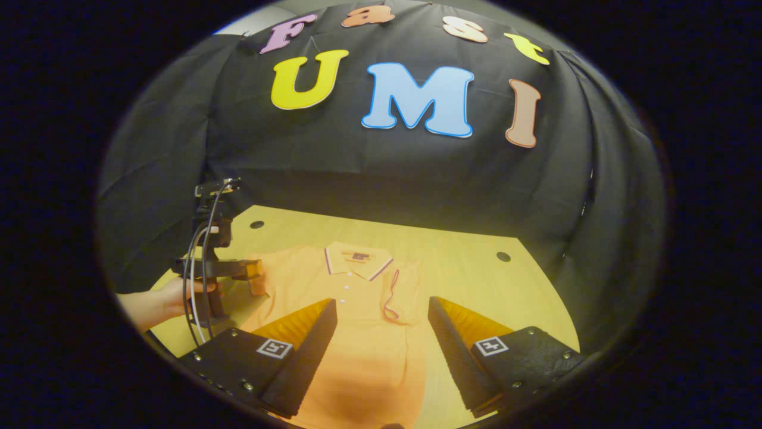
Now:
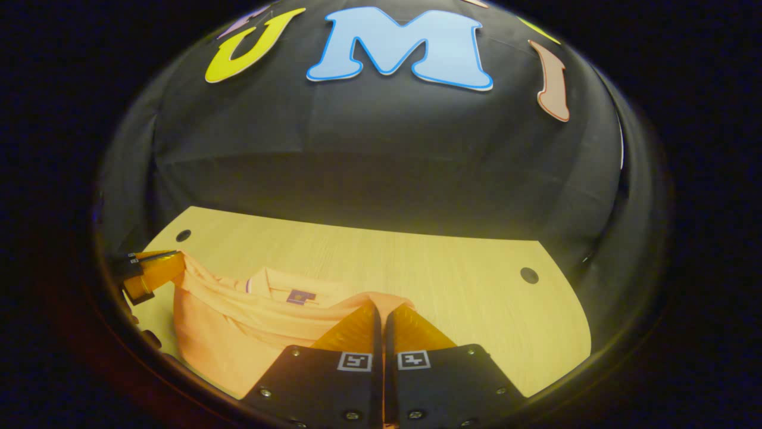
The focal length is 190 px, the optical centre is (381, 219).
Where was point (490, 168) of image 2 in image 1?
[471, 186]
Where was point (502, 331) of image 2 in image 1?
[478, 280]
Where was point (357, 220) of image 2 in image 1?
[388, 218]
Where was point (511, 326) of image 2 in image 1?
[484, 279]
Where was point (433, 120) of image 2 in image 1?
[435, 158]
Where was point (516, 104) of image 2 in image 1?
[489, 142]
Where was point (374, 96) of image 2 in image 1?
[402, 143]
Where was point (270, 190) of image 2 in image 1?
[331, 196]
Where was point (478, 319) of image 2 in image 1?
[461, 271]
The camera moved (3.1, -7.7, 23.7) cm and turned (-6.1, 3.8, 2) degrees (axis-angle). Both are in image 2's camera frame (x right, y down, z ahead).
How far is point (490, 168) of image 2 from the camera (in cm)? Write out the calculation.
In image 1: (471, 186)
Lens distortion: too large to triangulate
Estimated depth: about 32.3 cm
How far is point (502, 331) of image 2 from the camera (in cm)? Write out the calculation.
In image 1: (478, 280)
Lens distortion: too large to triangulate
Estimated depth: about 19.7 cm
